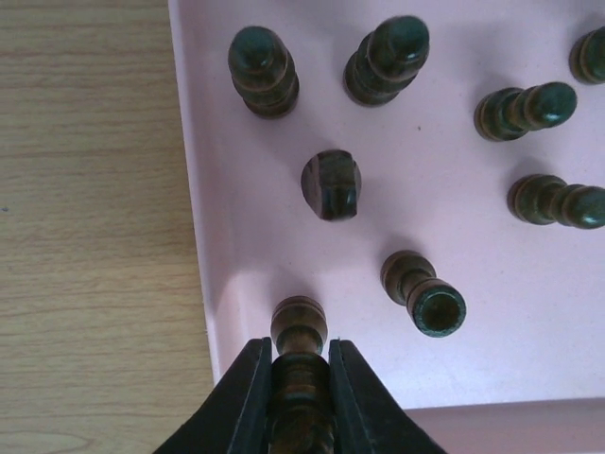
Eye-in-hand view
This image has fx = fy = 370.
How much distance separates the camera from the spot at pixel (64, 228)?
12.1 centimeters
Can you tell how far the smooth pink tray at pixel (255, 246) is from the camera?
11.9 centimeters
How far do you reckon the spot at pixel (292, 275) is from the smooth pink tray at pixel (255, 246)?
1.5 centimeters
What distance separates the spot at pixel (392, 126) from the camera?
11.2 centimeters
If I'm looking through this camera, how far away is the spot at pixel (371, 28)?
10.8 centimeters
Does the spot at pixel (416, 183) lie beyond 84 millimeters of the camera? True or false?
true
